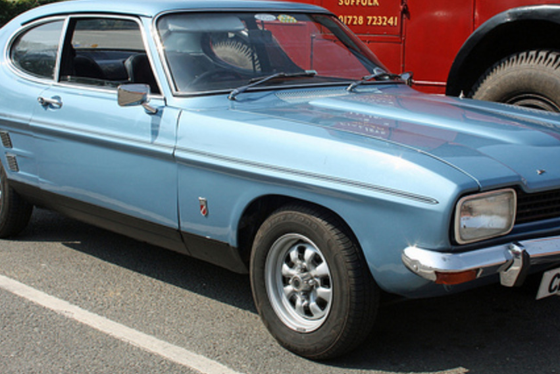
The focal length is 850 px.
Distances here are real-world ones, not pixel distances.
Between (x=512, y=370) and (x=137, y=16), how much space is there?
8.60 ft

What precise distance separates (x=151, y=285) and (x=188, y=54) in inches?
50.3

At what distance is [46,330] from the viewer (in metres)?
4.05

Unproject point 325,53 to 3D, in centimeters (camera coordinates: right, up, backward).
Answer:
(27, 78, -496)

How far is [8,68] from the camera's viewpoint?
536 cm

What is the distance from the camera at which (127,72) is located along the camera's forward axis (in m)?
4.83

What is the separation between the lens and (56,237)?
18.6 feet

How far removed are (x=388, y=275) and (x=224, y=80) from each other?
1550mm

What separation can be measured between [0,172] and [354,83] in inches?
90.2

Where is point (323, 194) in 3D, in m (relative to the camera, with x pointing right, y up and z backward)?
(0.18, -0.03, -3.48)

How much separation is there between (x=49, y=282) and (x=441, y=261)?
2.47 metres

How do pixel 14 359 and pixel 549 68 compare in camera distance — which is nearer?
pixel 14 359

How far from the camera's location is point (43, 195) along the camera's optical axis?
5052mm

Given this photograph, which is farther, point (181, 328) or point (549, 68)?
point (549, 68)

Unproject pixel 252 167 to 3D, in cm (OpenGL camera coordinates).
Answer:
(-12, 9, -376)

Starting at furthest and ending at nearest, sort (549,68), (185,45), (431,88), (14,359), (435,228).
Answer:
1. (431,88)
2. (549,68)
3. (185,45)
4. (14,359)
5. (435,228)

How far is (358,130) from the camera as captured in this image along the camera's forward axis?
372 cm

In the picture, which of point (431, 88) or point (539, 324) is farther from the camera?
point (431, 88)

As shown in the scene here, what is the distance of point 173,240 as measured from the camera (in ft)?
14.0

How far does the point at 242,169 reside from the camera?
3.80 m

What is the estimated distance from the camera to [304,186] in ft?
11.6

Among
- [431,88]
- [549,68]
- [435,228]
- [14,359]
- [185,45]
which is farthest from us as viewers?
[431,88]

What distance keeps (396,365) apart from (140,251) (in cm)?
223
